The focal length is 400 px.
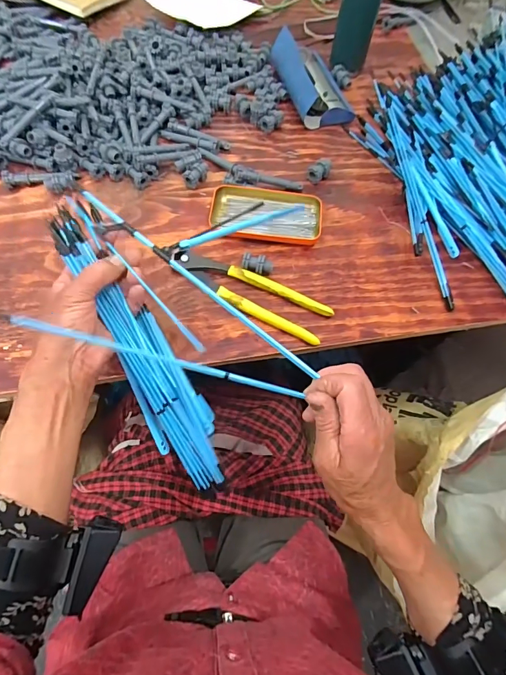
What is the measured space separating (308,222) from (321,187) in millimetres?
86

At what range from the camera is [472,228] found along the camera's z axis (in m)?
0.528

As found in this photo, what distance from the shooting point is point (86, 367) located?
346 mm

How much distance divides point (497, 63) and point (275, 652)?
2.710ft

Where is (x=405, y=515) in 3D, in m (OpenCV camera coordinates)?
(0.129, 0.151, 0.335)

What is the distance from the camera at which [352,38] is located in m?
0.647

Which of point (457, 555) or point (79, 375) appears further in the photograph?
point (457, 555)

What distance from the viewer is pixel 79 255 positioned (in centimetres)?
36.9

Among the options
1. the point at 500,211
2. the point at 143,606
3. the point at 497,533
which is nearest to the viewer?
the point at 143,606

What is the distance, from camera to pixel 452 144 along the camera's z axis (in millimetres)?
553

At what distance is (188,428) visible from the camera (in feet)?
1.370

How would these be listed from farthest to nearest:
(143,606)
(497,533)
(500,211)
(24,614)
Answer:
(497,533) → (500,211) → (143,606) → (24,614)

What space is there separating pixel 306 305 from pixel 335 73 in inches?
18.35

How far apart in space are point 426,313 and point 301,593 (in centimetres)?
38.3

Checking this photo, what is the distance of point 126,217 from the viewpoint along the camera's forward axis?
0.535 meters

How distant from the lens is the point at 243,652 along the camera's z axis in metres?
0.294

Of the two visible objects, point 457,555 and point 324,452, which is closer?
point 324,452

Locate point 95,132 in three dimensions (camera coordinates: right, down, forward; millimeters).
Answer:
(-228, -297, 573)

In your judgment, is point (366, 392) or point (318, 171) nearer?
point (366, 392)

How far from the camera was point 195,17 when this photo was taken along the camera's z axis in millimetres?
708

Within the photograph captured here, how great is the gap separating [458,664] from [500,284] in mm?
412

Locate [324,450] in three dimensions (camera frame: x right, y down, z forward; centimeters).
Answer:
(5.9, 9.3, 32.6)

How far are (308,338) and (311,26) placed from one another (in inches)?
25.93
